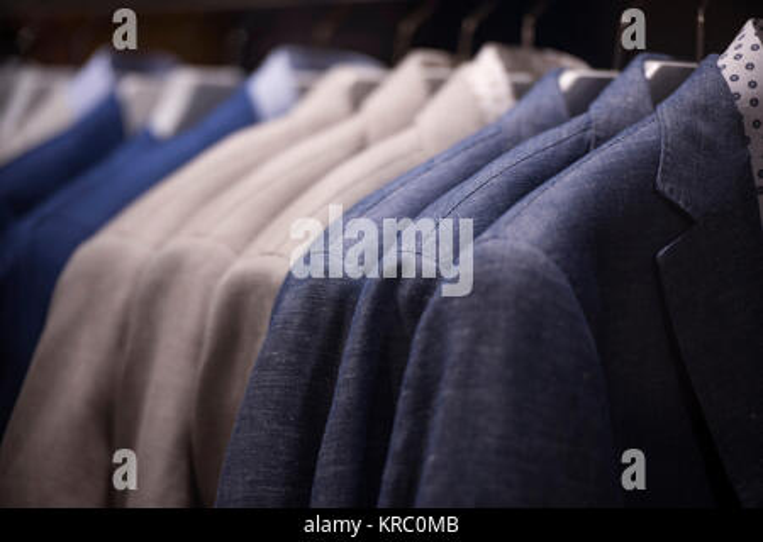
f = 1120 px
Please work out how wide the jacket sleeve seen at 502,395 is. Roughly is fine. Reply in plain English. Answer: Something like 17 centimetres.
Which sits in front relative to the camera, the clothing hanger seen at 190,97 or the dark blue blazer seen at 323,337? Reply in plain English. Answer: The dark blue blazer is closer to the camera.
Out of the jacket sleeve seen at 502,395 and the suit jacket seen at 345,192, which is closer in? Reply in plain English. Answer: That would be the jacket sleeve.
